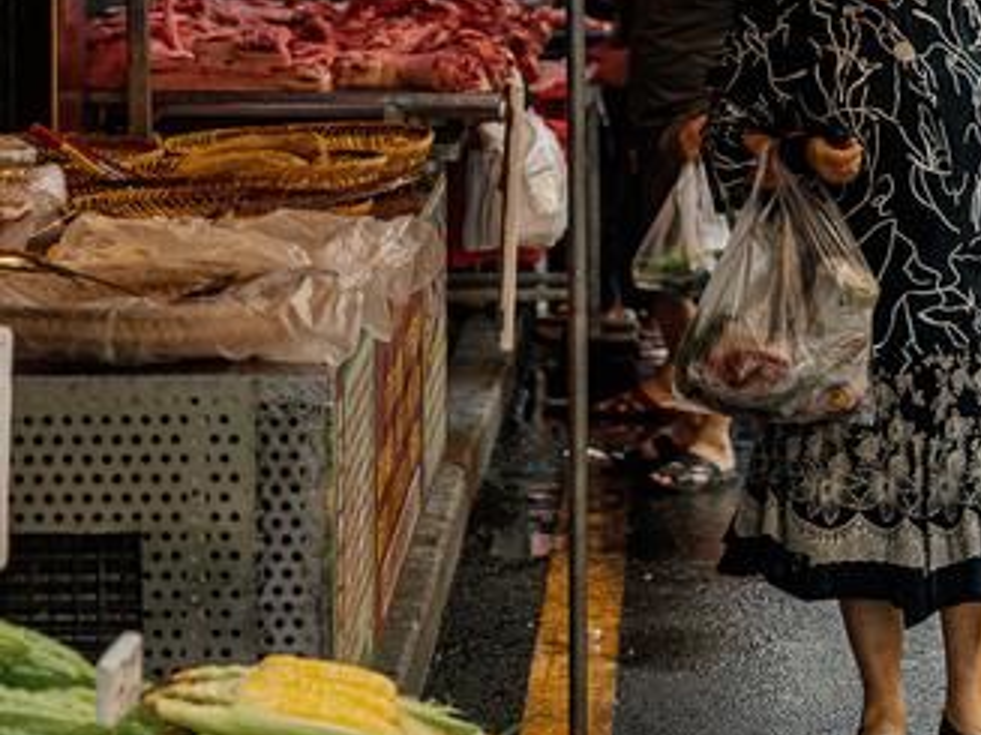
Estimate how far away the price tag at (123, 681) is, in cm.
364.0
